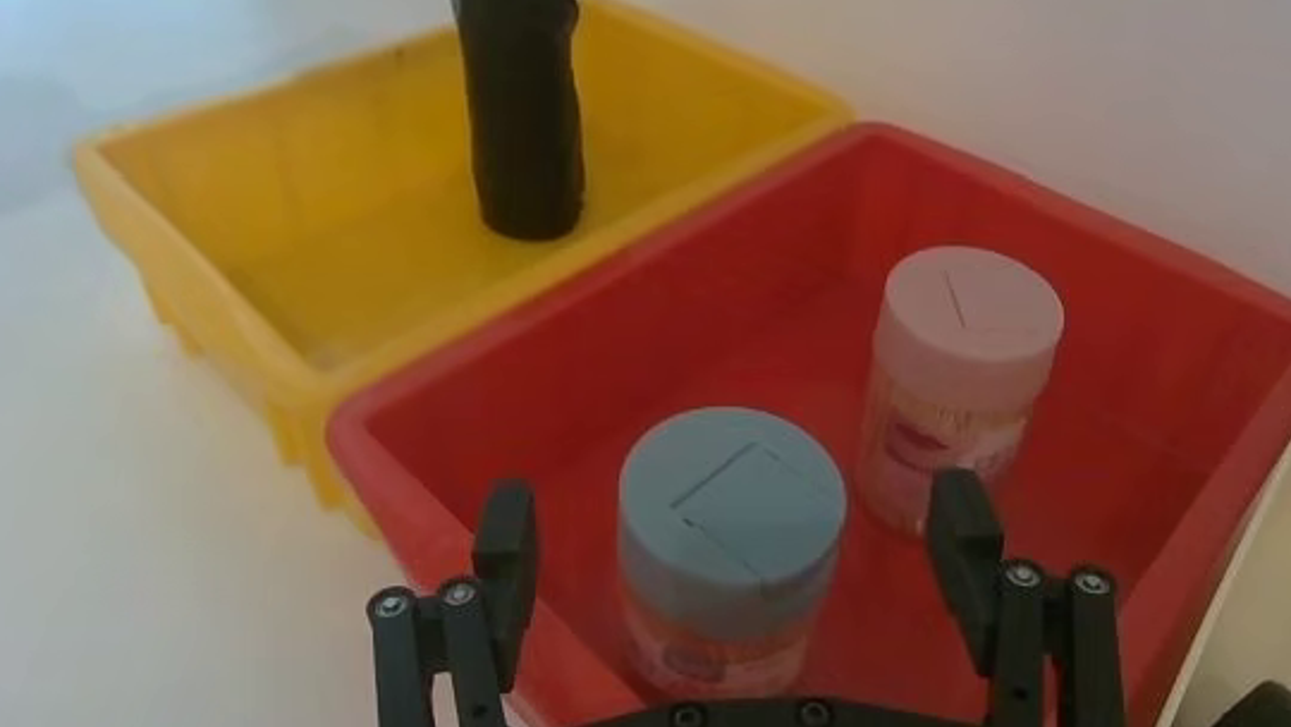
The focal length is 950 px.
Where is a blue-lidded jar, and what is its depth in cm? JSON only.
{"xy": [732, 505], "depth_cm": 19.2}
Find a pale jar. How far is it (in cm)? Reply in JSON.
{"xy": [955, 362], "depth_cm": 23.7}
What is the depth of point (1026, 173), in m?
0.394
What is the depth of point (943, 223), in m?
0.338
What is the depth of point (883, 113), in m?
0.432
